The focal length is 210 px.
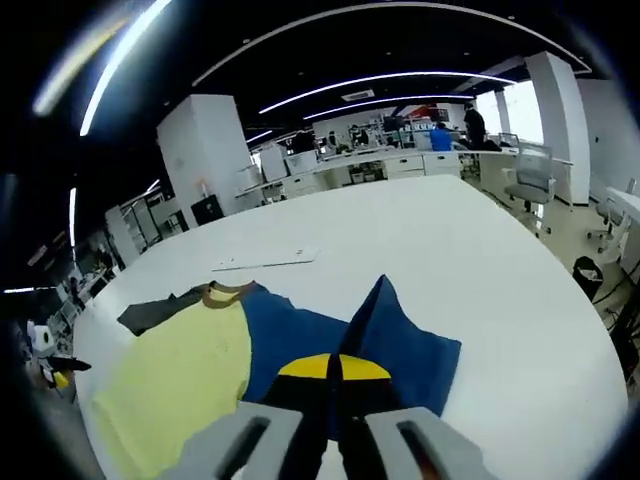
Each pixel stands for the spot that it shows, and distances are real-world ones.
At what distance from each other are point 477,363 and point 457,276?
0.443 feet

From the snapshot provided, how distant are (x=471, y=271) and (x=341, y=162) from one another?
2.454 meters

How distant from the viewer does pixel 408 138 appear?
457.8cm

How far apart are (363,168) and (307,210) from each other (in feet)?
13.966

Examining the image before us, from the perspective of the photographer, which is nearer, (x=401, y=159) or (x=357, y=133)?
(x=401, y=159)

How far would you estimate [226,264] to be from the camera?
0.489 meters

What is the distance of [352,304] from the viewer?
0.264 m

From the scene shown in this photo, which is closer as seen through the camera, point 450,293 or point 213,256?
point 450,293

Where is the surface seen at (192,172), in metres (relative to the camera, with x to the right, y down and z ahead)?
(-1.936, -1.174, 2.299)

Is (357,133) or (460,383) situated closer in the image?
(460,383)

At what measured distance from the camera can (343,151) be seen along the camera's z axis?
4.802 meters

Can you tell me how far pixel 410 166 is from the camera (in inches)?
75.24

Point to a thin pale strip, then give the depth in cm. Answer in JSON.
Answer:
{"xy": [265, 262], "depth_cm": 43.9}

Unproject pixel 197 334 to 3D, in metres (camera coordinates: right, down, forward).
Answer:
(-0.213, 0.123, 0.270)

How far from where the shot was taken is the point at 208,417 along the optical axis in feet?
0.473

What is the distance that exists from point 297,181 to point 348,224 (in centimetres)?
192.6

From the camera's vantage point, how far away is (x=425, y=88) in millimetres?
4240

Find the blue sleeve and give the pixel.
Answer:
(385,335)

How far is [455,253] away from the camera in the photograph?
0.296 meters
